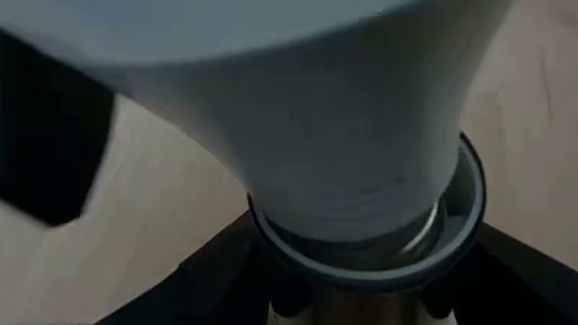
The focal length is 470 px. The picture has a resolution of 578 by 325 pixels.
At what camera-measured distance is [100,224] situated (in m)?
0.191

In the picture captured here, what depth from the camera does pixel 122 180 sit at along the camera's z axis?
204 millimetres

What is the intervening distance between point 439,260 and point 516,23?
19.8cm

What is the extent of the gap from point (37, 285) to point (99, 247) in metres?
0.025

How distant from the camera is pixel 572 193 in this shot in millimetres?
159

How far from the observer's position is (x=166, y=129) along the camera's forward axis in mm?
222

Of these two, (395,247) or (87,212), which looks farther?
(87,212)

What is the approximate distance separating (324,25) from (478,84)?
0.190 meters

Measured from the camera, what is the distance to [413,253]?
0.263 ft

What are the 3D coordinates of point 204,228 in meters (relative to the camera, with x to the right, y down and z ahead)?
(-0.032, 0.025, 0.178)

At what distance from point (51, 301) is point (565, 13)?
0.266 m

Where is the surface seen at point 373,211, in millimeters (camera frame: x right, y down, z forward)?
(12, 7, 67)

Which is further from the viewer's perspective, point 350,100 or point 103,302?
point 103,302

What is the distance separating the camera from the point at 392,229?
73mm

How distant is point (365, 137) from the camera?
5.1 centimetres

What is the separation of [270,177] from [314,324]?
0.284 feet

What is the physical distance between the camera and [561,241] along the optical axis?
0.148 metres

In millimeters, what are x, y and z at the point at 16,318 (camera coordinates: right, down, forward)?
(-96, 55, 172)

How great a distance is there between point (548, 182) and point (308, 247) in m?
0.123

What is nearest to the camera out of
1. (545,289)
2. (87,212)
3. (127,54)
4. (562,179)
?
(127,54)

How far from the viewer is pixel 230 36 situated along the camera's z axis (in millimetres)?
38

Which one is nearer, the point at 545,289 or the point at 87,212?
the point at 545,289

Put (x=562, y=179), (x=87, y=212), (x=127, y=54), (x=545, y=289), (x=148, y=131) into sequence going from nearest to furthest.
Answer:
(x=127, y=54)
(x=545, y=289)
(x=562, y=179)
(x=87, y=212)
(x=148, y=131)
